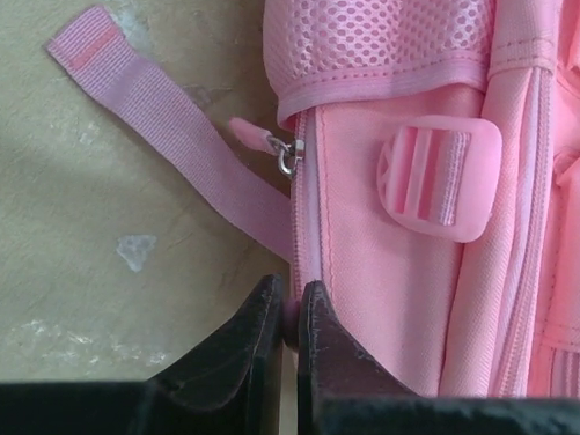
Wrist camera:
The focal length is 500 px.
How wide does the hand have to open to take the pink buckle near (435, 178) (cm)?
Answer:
3.6 cm
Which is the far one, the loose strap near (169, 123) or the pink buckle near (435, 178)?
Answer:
the loose strap
